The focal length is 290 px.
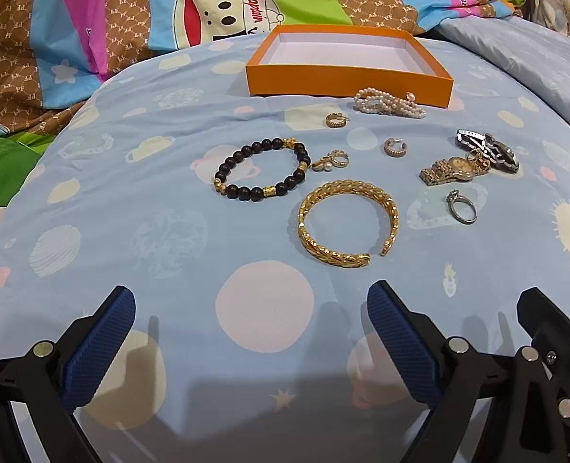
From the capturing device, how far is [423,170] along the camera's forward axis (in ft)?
0.602

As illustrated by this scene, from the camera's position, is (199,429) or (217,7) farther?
(217,7)

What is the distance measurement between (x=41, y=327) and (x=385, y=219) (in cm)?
21.6

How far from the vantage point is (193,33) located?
1.473ft

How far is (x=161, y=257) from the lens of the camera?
157 mm

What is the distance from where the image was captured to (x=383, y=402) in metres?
0.105

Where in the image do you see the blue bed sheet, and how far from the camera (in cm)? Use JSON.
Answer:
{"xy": [163, 225], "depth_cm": 17.2}

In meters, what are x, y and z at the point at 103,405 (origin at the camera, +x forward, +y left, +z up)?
(0.103, 0.081, -0.087)

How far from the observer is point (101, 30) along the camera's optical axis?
0.427m

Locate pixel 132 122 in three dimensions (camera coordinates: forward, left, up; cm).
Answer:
(25.9, 15.6, 11.1)

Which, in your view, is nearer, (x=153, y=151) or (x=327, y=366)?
(x=327, y=366)

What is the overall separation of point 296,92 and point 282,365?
0.781ft

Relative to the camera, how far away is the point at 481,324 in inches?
4.70

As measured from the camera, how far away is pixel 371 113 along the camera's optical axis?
0.786 ft

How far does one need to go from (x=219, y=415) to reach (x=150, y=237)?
0.111 m

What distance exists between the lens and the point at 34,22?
0.931ft

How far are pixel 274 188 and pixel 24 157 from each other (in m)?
0.480

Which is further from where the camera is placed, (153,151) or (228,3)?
(228,3)
